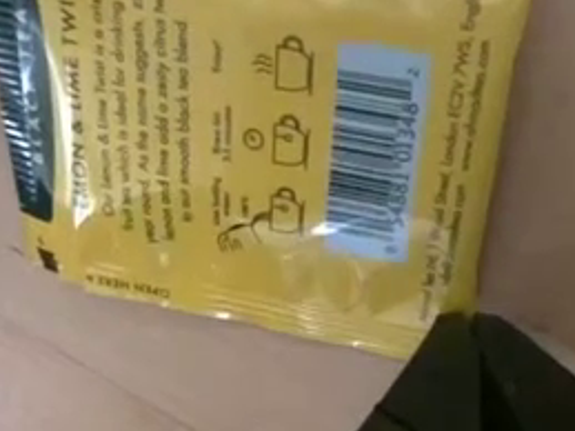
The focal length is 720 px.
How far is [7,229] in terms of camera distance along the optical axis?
0.420 ft

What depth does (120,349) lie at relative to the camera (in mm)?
125

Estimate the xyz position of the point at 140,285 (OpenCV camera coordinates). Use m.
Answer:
(-0.022, 0.011, 0.118)

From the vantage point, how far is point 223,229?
0.110 metres

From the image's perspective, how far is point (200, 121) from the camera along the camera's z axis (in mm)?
105

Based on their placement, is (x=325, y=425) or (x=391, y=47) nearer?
(x=391, y=47)

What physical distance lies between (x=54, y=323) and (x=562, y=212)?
86mm

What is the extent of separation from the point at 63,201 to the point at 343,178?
0.045m

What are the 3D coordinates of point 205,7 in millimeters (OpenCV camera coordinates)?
(-10, -28, 100)

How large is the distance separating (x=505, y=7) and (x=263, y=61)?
0.033 m

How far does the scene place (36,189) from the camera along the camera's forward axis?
0.119 metres

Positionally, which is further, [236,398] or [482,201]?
[236,398]

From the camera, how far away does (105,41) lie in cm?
10.6

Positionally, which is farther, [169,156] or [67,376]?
[67,376]

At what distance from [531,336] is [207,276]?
1.95 inches

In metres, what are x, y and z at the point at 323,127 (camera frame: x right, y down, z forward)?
(0.005, -0.012, 0.100)

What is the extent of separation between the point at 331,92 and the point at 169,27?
0.024 meters

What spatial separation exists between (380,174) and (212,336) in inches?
1.57

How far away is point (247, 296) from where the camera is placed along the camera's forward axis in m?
0.113

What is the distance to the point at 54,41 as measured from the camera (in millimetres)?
109

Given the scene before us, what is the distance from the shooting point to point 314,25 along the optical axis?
9.6 cm
